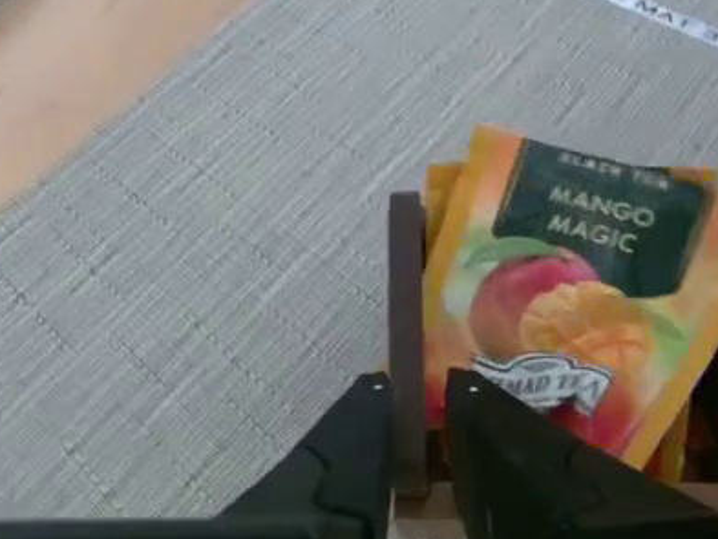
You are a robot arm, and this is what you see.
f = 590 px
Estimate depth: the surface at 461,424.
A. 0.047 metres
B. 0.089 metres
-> B. 0.089 metres
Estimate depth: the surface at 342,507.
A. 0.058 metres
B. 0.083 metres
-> A. 0.058 metres
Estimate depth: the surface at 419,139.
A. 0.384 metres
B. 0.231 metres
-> B. 0.231 metres
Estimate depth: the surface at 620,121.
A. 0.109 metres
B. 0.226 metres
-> B. 0.226 metres
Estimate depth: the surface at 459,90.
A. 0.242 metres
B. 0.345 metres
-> A. 0.242 metres
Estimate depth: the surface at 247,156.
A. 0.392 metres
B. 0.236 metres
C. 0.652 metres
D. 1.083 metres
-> B. 0.236 metres
